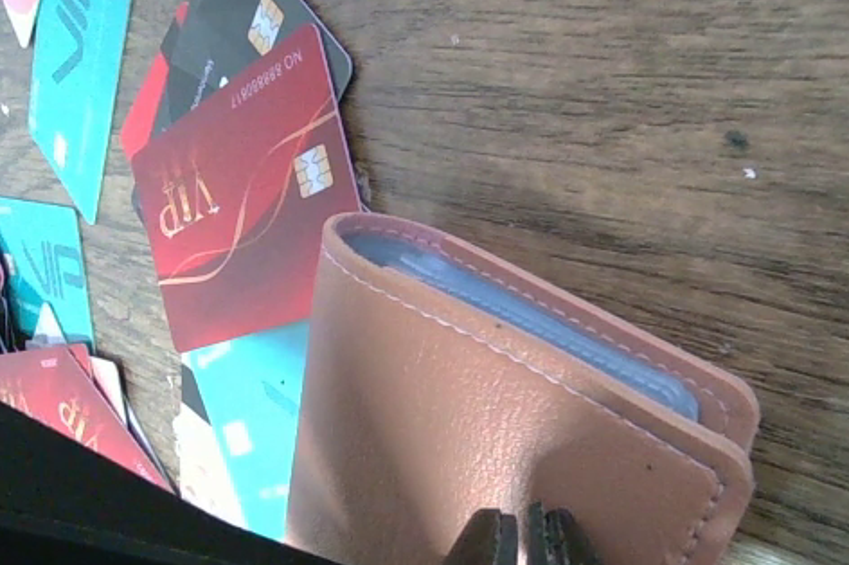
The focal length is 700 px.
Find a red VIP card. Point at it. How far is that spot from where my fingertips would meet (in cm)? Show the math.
Where the fingertips would meet: at (522, 550), depth ≈ 9.5 cm
Red VIP card: at (245, 180), depth ≈ 15.5 cm
Forward = object depth − fingertip depth = 15.5 − 9.5 = 6.0 cm
Right of the fingertips ≈ -6.0 cm
Down from the fingertips ≈ -6.0 cm
Straight-line distance = √(forward² + right² + down²) = √(6.0² + (-6.0)² + (-6.0)²) = 10.4 cm
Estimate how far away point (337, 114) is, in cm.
13.3
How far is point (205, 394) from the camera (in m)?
0.18
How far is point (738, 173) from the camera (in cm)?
8.8
